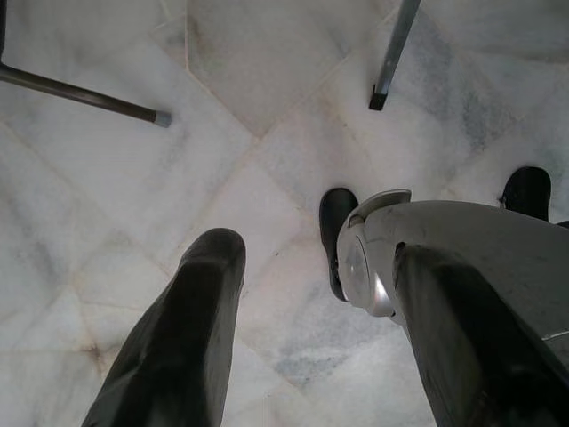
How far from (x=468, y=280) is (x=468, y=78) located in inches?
24.27

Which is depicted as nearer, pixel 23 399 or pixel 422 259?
pixel 422 259

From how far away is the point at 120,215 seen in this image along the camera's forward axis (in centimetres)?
64.6

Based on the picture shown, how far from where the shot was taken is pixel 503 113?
23.17 inches

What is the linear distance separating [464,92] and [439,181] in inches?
5.87

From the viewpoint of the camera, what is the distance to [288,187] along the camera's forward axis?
2.035 feet

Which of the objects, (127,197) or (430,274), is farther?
(127,197)

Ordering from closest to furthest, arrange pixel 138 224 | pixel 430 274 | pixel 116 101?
pixel 430 274 → pixel 116 101 → pixel 138 224

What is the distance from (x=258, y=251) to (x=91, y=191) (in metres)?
0.319

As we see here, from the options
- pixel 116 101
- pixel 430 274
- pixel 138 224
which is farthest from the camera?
pixel 138 224

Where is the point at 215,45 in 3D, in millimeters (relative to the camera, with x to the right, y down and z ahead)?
(-125, -283, 595)

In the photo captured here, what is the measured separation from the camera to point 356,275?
0.323m

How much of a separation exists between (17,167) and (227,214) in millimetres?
392

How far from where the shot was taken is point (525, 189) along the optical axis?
0.599 m

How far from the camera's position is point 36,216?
0.655 meters

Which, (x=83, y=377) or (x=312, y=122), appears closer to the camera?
(x=312, y=122)

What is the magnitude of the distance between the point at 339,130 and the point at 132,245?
0.422 metres

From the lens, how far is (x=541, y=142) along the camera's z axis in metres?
0.592

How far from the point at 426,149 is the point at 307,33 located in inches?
10.82

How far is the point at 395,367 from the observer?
0.659 metres

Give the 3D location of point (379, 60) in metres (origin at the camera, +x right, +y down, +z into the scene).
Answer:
(0.144, -0.254, 0.586)

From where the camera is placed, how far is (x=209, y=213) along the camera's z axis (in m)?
0.636

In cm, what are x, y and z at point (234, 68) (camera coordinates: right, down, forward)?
(-9.4, -24.6, 59.8)
